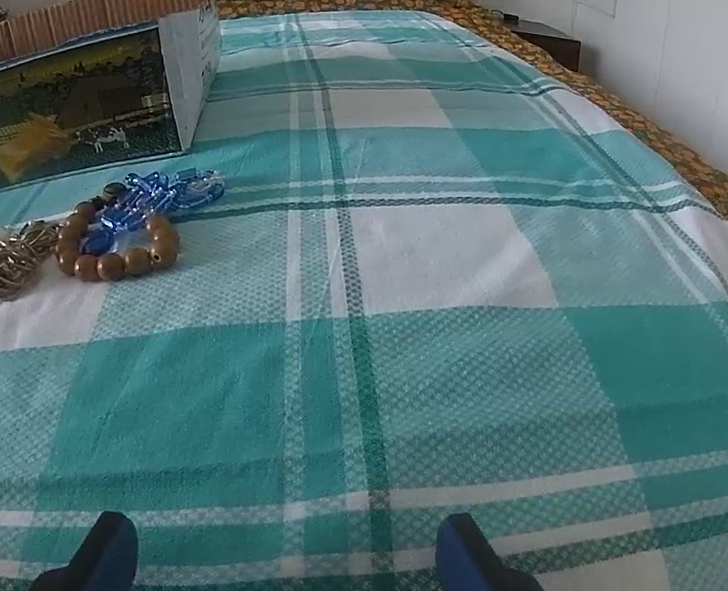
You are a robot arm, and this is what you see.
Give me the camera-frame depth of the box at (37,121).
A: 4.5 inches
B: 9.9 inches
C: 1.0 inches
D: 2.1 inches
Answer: B
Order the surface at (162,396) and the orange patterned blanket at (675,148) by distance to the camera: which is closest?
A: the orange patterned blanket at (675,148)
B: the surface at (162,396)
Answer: B
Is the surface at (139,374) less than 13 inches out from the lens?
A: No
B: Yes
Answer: B
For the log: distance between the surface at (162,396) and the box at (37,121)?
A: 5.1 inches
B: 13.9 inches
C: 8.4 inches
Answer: C
